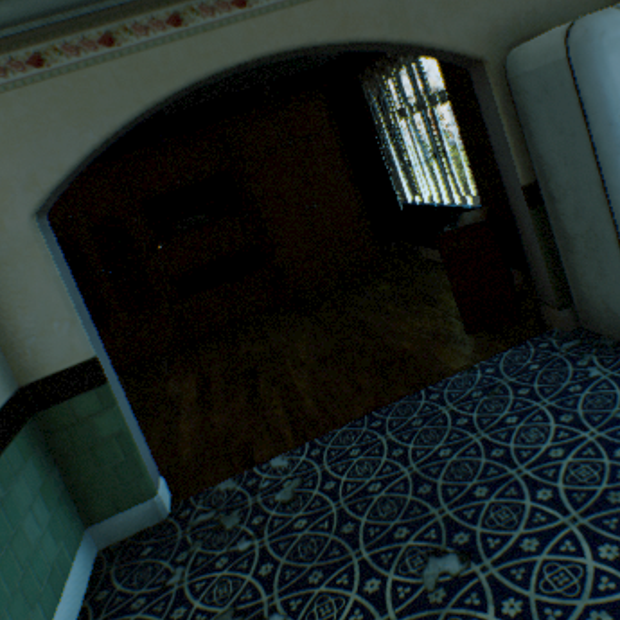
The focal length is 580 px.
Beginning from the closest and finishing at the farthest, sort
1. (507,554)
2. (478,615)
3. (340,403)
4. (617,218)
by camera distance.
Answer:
1. (478,615)
2. (507,554)
3. (617,218)
4. (340,403)

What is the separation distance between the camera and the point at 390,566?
8.90ft

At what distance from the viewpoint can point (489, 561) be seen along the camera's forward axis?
8.23 ft

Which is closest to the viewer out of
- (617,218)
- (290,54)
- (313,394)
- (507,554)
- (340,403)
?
(507,554)

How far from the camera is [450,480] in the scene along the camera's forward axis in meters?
3.10

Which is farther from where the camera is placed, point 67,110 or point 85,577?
point 85,577

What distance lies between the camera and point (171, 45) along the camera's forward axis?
3.30 m

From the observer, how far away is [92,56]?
3.25m

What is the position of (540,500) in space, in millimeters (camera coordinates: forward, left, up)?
(2708, -1070, -854)

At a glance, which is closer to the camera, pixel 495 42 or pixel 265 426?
pixel 495 42

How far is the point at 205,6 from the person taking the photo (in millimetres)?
3287

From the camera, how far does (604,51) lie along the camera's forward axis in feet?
9.48

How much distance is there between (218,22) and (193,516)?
119 inches

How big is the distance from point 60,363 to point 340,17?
8.93 ft

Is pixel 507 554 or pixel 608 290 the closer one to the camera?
pixel 507 554

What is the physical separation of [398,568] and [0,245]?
8.93 feet

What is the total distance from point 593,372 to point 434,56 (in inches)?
92.0

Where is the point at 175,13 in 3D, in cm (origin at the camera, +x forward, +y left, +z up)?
(327, 79, 177)

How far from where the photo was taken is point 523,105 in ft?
11.8

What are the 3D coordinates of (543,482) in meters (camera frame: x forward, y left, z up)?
(2.81, -1.13, -0.80)

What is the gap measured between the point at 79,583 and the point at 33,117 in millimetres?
2591

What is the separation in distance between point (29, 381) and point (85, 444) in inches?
19.8

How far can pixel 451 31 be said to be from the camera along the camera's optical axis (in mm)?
3559
